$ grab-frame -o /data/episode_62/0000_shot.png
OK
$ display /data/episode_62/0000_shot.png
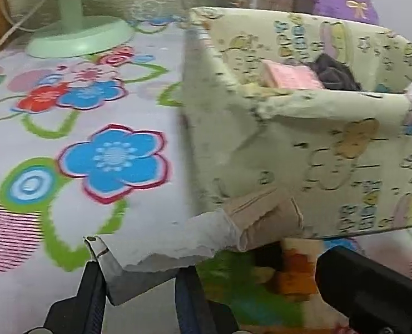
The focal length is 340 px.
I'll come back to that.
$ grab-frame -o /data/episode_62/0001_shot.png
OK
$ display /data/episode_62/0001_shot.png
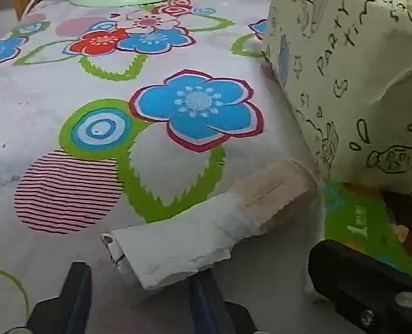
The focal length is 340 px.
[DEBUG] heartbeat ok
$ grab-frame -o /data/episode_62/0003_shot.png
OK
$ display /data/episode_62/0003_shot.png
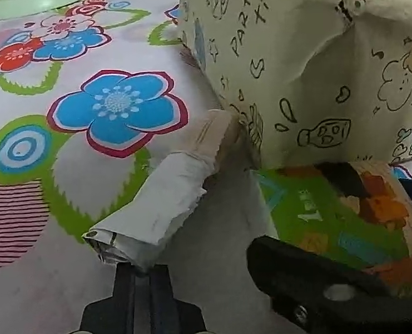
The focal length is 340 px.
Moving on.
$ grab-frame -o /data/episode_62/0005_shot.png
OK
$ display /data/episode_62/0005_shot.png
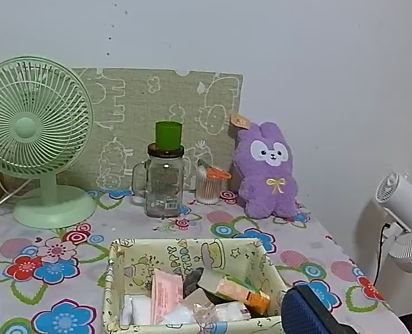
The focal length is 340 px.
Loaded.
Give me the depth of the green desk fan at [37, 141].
50.2 cm
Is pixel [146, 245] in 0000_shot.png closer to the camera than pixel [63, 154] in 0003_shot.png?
yes
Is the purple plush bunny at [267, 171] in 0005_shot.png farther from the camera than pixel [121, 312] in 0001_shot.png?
yes
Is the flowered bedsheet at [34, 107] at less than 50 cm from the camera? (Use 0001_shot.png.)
yes
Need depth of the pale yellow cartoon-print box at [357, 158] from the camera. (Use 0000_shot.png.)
15.8 cm
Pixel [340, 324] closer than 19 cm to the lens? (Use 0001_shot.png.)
yes
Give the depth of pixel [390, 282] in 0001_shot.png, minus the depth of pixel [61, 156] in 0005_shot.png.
-46.1 cm
